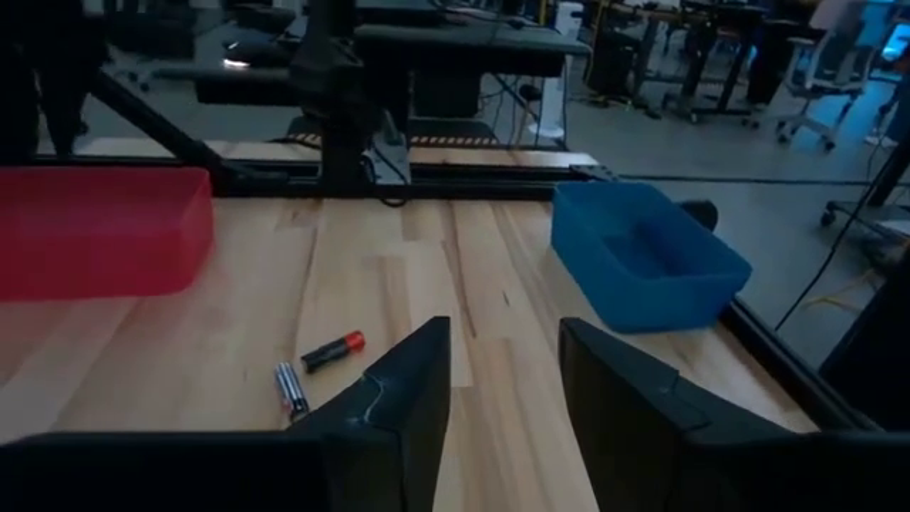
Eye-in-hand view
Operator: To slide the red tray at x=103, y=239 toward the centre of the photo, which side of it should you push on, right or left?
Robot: Left.
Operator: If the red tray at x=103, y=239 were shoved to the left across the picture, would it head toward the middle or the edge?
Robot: The edge.
